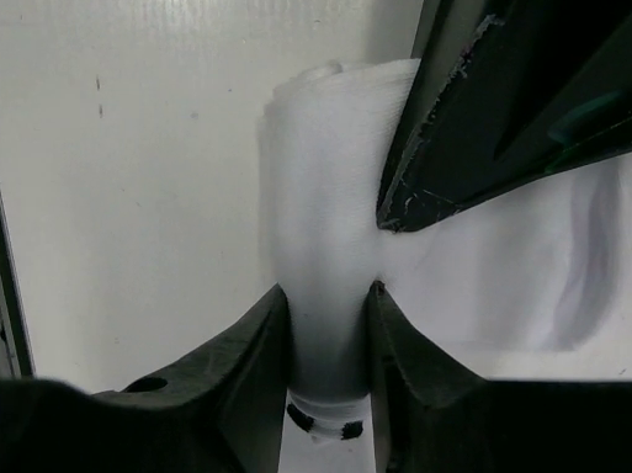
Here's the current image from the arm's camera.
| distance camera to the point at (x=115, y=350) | 171 millimetres |
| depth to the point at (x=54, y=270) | 162 millimetres |
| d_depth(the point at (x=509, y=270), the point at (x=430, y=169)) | 50 millimetres |
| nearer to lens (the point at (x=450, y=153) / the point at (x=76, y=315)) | The point at (x=450, y=153) |
